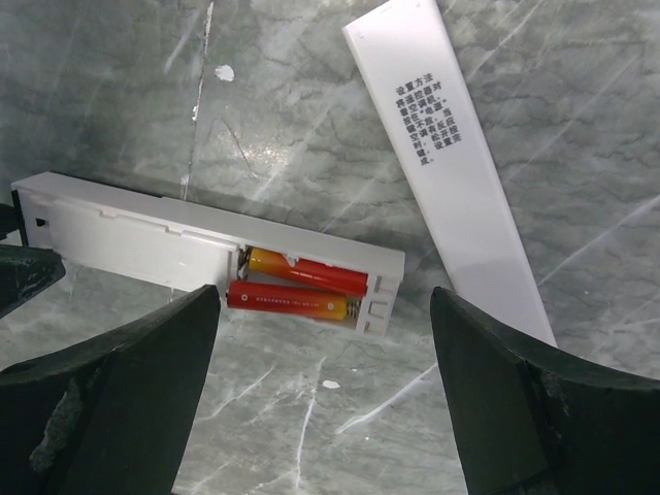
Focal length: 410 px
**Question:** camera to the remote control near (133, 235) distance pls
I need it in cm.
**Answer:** 15.1 cm

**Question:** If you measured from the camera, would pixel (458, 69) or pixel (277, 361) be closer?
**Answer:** pixel (458, 69)

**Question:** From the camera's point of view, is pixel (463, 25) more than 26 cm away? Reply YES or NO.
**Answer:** NO

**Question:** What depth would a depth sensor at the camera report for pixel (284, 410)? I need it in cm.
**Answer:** 20.8 cm

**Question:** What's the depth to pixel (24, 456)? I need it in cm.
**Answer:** 6.1 cm

